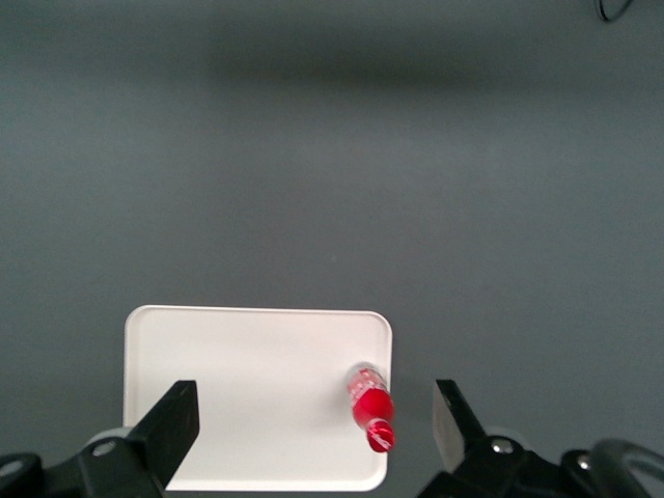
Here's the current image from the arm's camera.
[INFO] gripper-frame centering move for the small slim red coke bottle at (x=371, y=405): Right: 4.8 cm, then down: 16.1 cm.
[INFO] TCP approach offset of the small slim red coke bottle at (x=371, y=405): 28.0 cm.
